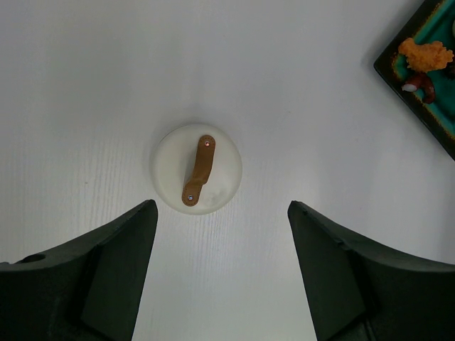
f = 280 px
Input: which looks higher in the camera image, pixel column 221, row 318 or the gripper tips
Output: The gripper tips are higher in the camera image.
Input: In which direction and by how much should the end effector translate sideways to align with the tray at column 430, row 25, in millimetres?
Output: The left/right gap between the gripper fingers and the tray at column 430, row 25 measures 269 millimetres to the right.
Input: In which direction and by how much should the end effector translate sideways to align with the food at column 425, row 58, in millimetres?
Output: The left/right gap between the gripper fingers and the food at column 425, row 58 measures 246 millimetres to the right.
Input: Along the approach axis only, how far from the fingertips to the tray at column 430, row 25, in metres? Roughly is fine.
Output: Along where the gripper points, the separation between its tips and the tray at column 430, row 25 is 0.31 metres.
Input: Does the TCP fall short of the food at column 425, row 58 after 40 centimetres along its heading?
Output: No
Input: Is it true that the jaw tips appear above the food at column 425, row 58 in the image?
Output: No.
